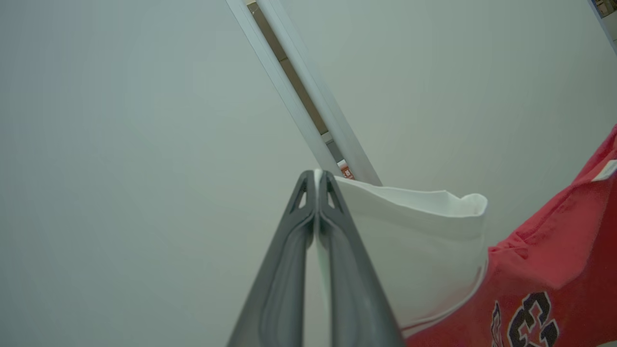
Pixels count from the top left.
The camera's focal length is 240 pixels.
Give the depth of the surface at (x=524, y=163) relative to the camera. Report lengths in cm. 50.5 centimetres
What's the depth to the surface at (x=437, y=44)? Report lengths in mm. 499 millimetres
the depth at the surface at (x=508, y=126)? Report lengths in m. 0.510 metres
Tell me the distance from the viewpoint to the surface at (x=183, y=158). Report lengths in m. 0.375 metres
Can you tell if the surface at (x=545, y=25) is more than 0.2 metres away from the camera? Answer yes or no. yes
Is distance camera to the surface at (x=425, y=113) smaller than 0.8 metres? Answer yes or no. yes
